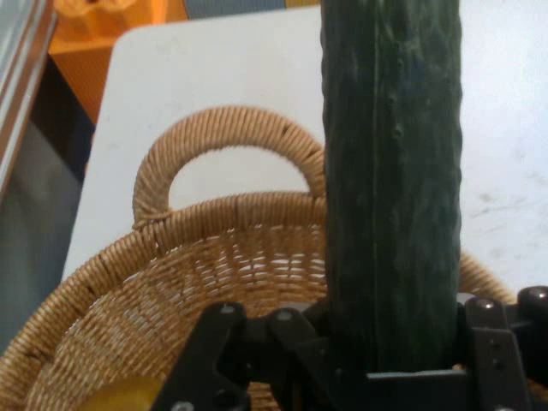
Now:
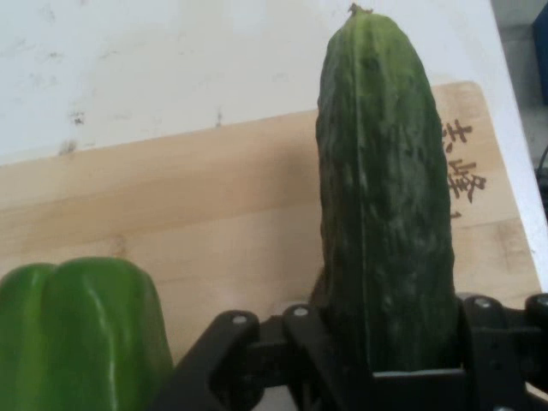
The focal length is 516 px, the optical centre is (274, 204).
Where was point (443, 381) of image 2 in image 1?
on the gripper
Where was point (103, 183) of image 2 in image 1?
out of view
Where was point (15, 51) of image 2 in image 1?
[511, 201]
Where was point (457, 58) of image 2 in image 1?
out of view
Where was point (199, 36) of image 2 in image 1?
out of view
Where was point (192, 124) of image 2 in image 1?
out of view
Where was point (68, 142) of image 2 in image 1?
out of view
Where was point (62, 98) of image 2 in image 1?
out of view
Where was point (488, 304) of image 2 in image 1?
on the gripper
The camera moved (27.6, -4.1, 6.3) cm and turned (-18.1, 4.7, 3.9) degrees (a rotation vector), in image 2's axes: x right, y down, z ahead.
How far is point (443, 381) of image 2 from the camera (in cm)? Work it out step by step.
Match in image 1: it moves with the camera, so can't triangulate
Estimated depth ≈ 10.9 cm
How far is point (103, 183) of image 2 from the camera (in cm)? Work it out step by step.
Match in image 1: out of view, so can't triangulate
Estimated depth ≈ 24.6 cm
